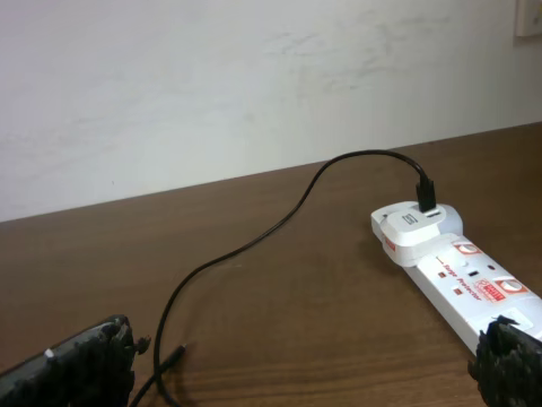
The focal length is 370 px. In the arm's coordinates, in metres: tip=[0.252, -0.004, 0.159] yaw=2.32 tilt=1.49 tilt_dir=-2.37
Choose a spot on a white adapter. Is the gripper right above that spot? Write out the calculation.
White adapter: at (410, 227)
Going straight down, the gripper lands: below the picture
Gap right in the picture ≈ 0.064 m
Gap up in the picture ≈ 0.207 m
Picture right, in the arm's axes = (cos(yaw), sin(yaw)) = (cos(2.32), sin(2.32)) = (-0.681, 0.732)
Picture up, in the arm's axes = (-sin(yaw), cos(yaw)) = (-0.732, -0.681)
Move = gap right · picture right + gap up · picture up = 0.064 · (-0.681, 0.732) + 0.207 · (-0.732, -0.681) = (-0.195, -0.094) m
Target = tip + move = (0.252, -0.004) + (-0.195, -0.094) = (0.057, -0.098) m
Length of the move = √((-0.195)² + (-0.094)²) = 0.216 m
Lined up (within 0.02 m)? 0.216 ≥ 0.02, so no
